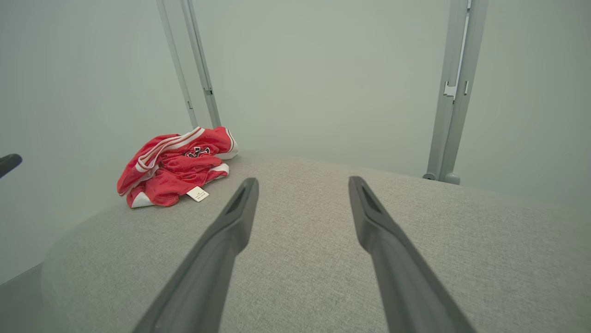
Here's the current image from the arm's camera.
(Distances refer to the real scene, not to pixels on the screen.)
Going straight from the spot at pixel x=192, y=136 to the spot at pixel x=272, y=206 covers 24.8 cm.
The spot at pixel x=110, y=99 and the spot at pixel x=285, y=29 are 67.0 cm apart.
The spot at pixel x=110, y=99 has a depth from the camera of 79.4 cm.
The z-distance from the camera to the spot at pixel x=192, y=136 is 48.9 cm.
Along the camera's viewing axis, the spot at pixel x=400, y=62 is 62.3 cm out.
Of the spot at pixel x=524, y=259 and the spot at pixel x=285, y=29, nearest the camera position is the spot at pixel x=524, y=259.
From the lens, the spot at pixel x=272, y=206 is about 38.3 cm away.
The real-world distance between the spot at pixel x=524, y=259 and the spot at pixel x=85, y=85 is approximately 113.2 cm.
